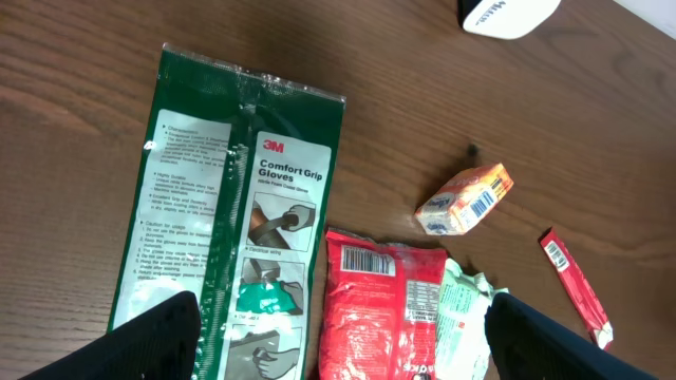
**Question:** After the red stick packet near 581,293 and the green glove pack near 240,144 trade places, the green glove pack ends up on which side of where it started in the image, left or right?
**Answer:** right

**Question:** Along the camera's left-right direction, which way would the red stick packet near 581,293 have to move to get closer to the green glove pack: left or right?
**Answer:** left

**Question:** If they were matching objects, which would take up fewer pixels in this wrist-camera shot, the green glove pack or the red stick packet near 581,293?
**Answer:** the red stick packet

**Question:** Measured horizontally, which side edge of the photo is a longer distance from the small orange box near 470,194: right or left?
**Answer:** left

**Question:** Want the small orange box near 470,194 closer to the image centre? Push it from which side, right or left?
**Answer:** right

